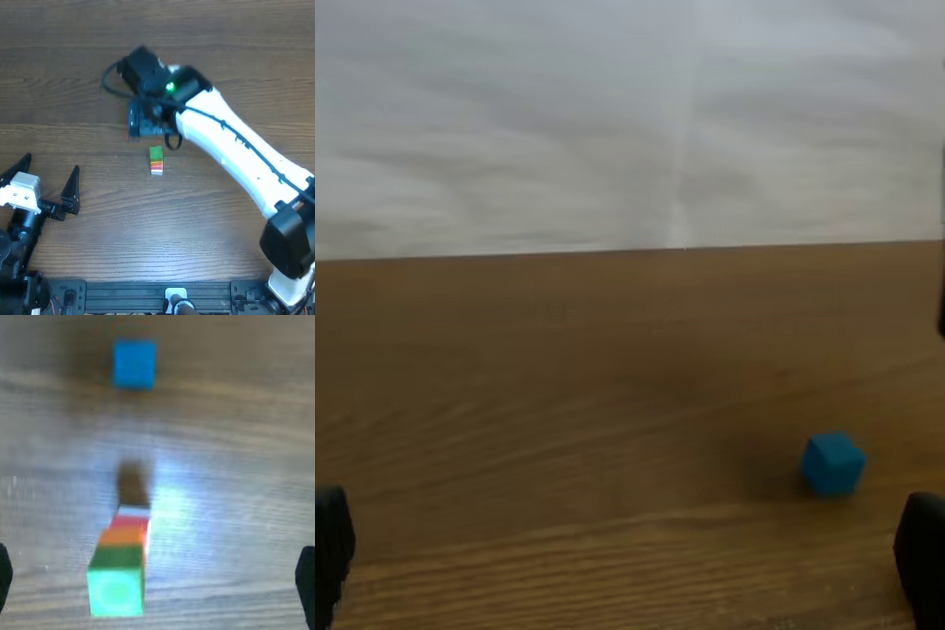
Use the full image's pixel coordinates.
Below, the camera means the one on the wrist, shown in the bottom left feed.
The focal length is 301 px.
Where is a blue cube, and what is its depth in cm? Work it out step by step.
Position in the image: (133, 363)
Endpoints: (113, 364), (156, 364)
Size in pixels = 156 − 113 = 43 px
Physical size ≈ 2.9 cm
Distance from the camera = focal length × physical size / size in pixels = 301 × 2.9 / 43 = 20.3 cm
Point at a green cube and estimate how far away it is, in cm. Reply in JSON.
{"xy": [117, 584], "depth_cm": 15.4}
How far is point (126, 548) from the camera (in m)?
0.171
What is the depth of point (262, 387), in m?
0.222
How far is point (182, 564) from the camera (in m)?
0.255
